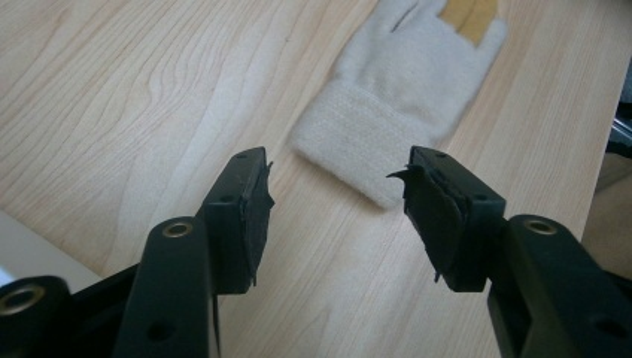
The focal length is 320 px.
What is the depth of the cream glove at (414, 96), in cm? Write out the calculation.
True span ≈ 8.7 cm
Opposite edges: (343, 50), (456, 123)
Apparent span = √((456 − 343)² + (123 − 50)²) = 135 px
Distance = focal length × true span ÷ apparent span = 320 × 8.7 ÷ 135 = 20.6 cm
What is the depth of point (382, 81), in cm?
19.3
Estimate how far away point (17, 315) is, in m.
0.05
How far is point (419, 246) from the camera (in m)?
0.19
